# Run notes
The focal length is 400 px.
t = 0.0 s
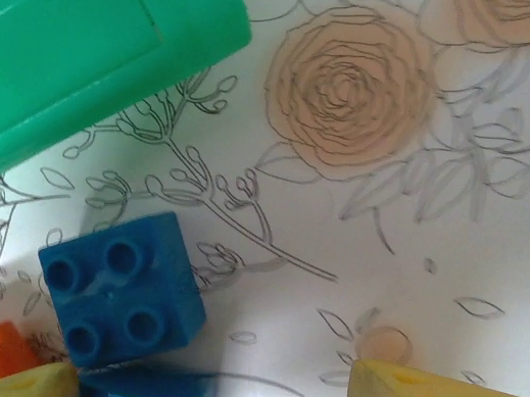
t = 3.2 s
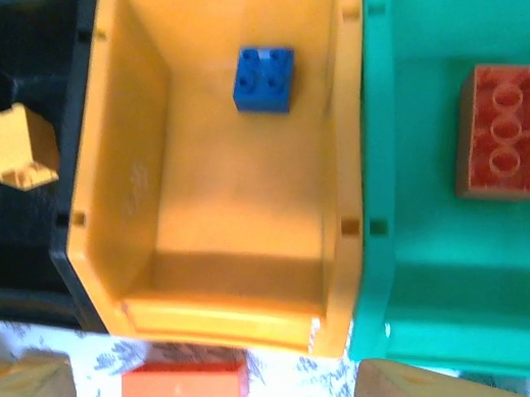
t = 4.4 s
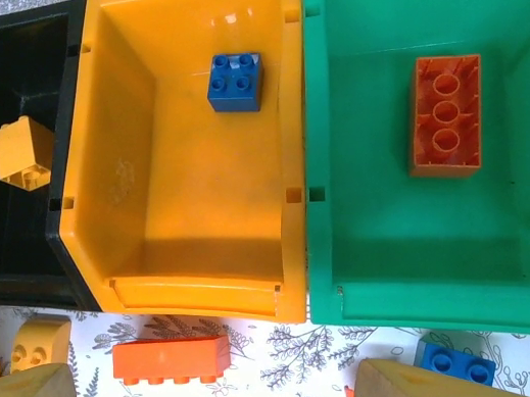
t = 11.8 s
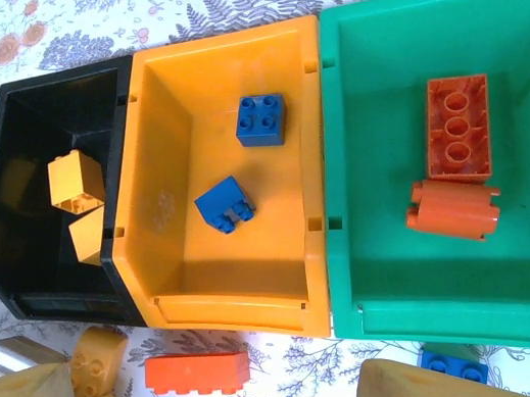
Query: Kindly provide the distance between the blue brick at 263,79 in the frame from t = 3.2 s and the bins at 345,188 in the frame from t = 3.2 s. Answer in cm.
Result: About 10 centimeters.
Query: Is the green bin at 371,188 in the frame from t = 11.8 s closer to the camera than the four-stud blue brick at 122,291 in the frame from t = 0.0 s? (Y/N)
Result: N.
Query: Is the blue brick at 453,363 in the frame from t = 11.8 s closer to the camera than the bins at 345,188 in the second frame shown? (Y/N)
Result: N.
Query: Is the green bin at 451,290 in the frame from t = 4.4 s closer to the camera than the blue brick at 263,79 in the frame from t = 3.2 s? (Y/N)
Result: Y.
